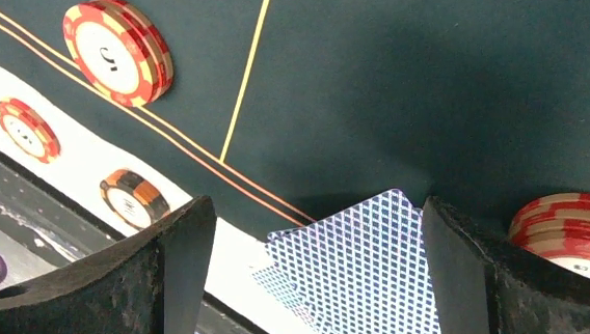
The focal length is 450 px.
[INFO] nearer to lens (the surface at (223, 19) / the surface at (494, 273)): The surface at (494, 273)
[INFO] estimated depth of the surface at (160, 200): 9.4 inches
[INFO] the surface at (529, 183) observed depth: 4.8 inches
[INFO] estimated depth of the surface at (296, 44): 5.2 inches
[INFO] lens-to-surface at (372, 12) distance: 4.5 inches
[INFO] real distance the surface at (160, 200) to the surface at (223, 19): 4.9 inches
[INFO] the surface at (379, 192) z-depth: 6.1 inches
